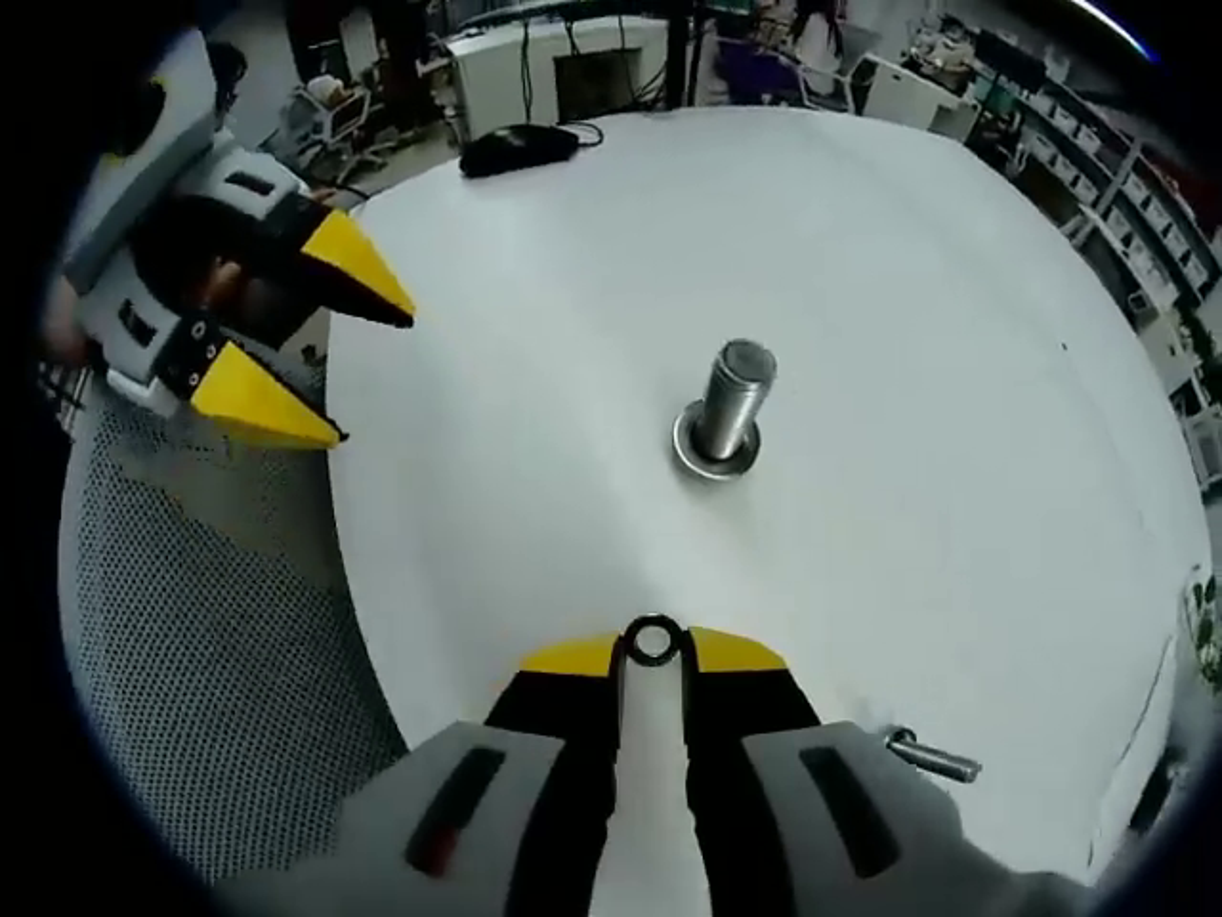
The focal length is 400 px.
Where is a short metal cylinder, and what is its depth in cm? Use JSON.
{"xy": [745, 367], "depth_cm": 11.5}
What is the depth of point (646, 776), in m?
0.12
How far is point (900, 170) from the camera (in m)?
0.34
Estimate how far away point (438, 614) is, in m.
0.15
